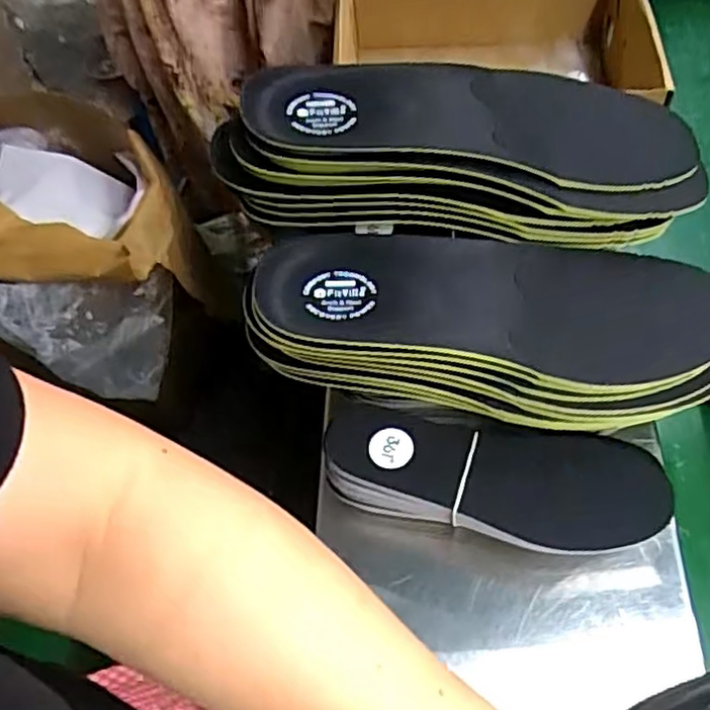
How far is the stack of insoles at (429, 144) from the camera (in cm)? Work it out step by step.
Edge pixels: (210, 143), (707, 175)
Actual span ≈ 33.4 cm
Span in the image = √((707 - 210)² + (175 - 143)²) = 498 px
Focal length ≈ 700 px
Distance = focal length × actual span / span in the image = 700 × 33.4 / 498 = 46.9 cm
